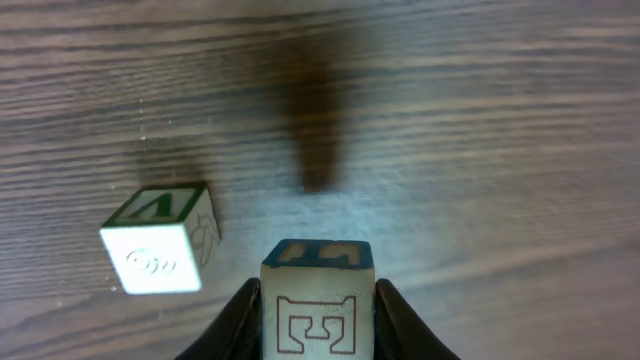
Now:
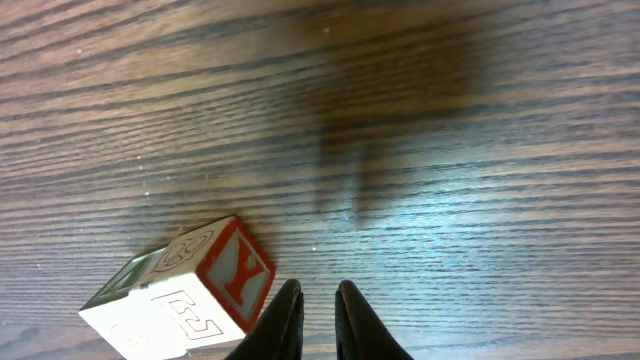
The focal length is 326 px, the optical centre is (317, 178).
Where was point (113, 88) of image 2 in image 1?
[127, 29]
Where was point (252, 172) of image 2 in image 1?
[254, 117]
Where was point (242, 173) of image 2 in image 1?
[245, 117]
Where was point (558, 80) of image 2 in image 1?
[489, 50]
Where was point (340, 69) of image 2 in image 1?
[340, 29]
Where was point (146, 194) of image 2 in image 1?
[142, 139]
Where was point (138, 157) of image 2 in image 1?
[140, 100]
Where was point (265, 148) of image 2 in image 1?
[269, 94]
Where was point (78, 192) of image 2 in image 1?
[62, 137]
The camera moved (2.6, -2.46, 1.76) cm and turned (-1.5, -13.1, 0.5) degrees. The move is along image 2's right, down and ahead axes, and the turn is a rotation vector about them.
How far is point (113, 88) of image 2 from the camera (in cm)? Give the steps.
Match in image 1: (127, 29)
Lens distortion: small
Corrected for the turn = (127, 29) rotated by (1.5, 13.1, -0.5) degrees = (214, 35)
Shift in x = 214 − 113 = 101 px
Pixels from centre = 214 − 317 = -103 px
Depth = (focal length × move right − pixels from centre × move ahead) ÷ shift = (326 × 2.6 − (-103) × 1.76) ÷ 101 = (847.6 − (-181.28)) ÷ 101 = 1028.88 ÷ 101 = 10.2 cm
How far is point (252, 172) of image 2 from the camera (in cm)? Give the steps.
Match in image 1: (254, 117)
Lens distortion: small
Corrected for the turn = (254, 117) rotated by (1.5, 13.1, -0.5) degrees = (329, 109)
Shift in x = 329 − 252 = 77 px
Pixels from centre = 329 − 317 = 12 px
Depth = (focal length × move right − pixels from centre × move ahead) ÷ shift = (326 × 2.6 − 12 × 1.76) ÷ 77 = (847.6 − 21.12) ÷ 77 = 826.48 ÷ 77 = 10.7 cm
